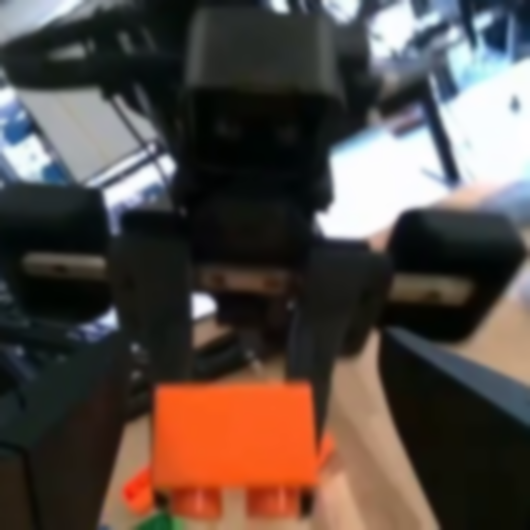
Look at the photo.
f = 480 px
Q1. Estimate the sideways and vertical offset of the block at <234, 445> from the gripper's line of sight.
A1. 7mm left; 8mm down

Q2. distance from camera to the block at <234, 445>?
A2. roughly 90mm

